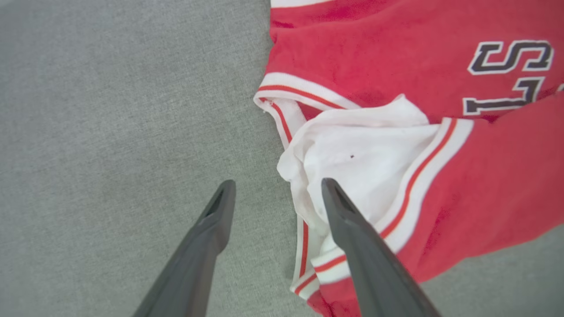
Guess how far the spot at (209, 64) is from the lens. Roughly 0.181 m.
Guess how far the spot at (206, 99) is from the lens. Roughly 0.177 m.
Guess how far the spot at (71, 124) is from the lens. Roughly 0.179 m.
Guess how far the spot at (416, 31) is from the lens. Roughly 0.170 m.
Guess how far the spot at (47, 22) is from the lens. Roughly 0.196 m.
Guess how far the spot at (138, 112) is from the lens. Roughly 0.178 m.
